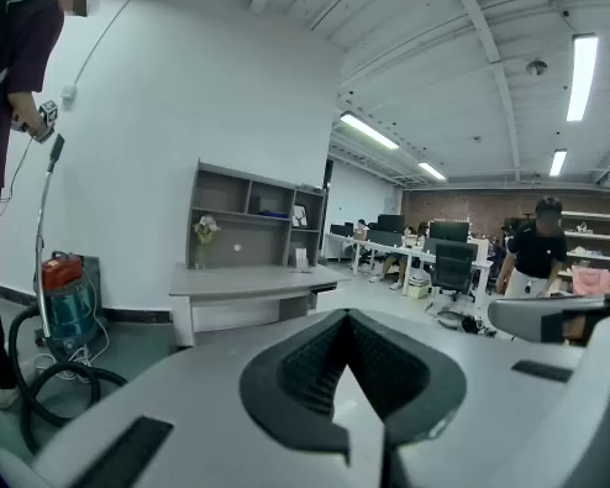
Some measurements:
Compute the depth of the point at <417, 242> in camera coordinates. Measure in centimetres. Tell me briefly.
Around 265.5 centimeters.

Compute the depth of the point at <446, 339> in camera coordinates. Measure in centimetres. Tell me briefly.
Around 6.2 centimeters.

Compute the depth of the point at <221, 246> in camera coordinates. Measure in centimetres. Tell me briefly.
Around 119.9 centimeters.

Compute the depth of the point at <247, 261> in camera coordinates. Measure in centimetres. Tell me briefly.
Around 130.6 centimeters.

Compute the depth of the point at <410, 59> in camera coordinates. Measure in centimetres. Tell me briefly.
Around 117.7 centimeters.

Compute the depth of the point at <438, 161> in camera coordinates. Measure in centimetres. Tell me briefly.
Around 345.1 centimeters.

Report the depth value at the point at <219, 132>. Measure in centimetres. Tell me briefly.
Estimated at 104.8 centimeters.

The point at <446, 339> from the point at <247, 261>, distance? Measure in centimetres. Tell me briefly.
approx 132.7 centimeters

